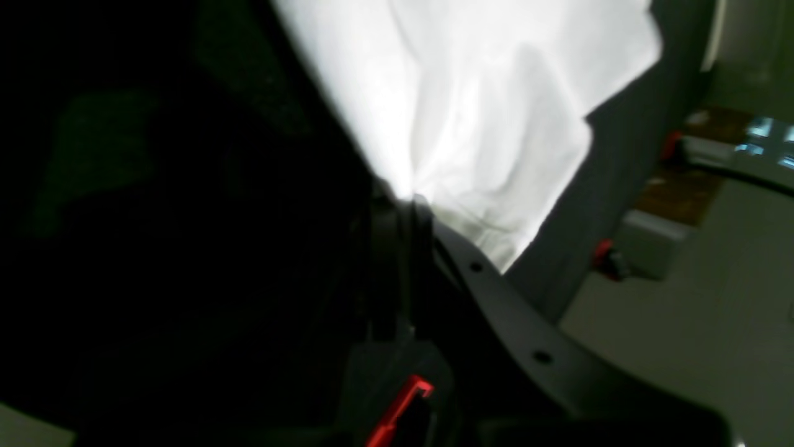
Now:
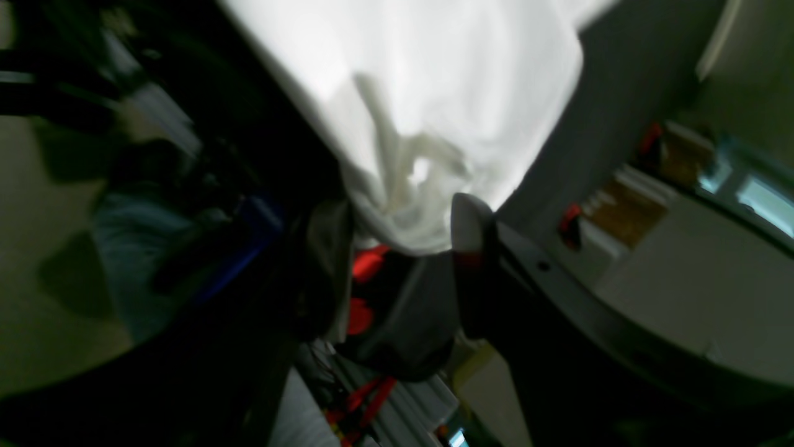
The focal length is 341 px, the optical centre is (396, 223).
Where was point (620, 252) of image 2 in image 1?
[685, 233]
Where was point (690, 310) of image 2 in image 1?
[786, 279]
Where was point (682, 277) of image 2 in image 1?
[765, 243]
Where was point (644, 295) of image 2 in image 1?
[726, 274]
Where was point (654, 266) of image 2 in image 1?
[727, 238]
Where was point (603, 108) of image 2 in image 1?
[593, 171]
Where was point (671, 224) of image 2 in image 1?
[734, 188]
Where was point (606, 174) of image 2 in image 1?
[628, 198]
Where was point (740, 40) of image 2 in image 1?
[735, 22]
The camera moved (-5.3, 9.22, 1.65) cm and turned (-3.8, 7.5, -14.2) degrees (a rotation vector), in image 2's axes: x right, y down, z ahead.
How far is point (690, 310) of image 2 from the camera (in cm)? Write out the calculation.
Match in image 1: (786, 279)
Lens distortion: too large to triangulate
Estimated depth ≈ 161.4 cm
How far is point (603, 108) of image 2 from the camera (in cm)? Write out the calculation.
Match in image 1: (593, 171)
Lens distortion: small
Corrected for the turn = (593, 171) rotated by (3.8, -7.5, 14.2) degrees = (548, 194)
Disparity in y = 194 - 108 = 86 px
Pixels from centre = 194 - 223 = -29 px
Depth = (focal length · move down - pixels from centre · move ahead) / disparity = (341 · 9.22 - (-29) · 1.65) / 86 = (3144.02 - (-47.85)) / 86 = 3191.87 / 86 = 37.1 cm
